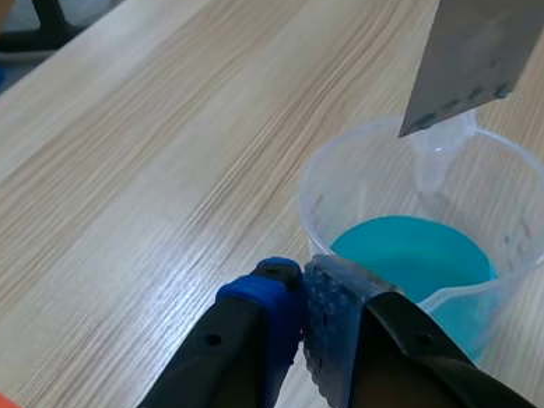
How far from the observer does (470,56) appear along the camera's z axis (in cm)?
15.2

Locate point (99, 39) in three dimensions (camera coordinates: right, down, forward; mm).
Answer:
(-141, -134, 462)

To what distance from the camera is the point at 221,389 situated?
74mm

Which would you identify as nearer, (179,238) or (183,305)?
(183,305)

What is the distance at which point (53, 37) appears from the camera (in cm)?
177.2

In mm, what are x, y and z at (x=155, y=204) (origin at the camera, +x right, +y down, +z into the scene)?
(-70, 1, 331)

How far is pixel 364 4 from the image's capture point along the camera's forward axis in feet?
1.546

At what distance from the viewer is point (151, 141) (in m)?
0.369

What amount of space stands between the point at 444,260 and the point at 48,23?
1.770 meters

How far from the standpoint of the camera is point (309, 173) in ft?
0.726

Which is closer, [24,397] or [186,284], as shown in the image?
[24,397]

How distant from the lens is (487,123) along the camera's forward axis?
1.189 feet

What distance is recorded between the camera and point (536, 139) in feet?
1.148

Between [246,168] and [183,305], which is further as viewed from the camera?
[246,168]

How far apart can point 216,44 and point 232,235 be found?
0.198 m

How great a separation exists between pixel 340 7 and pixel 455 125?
274 mm

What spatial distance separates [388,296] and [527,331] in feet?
0.644

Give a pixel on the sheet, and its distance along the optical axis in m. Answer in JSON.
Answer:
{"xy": [501, 11], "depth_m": 0.146}

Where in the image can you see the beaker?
[435,249]
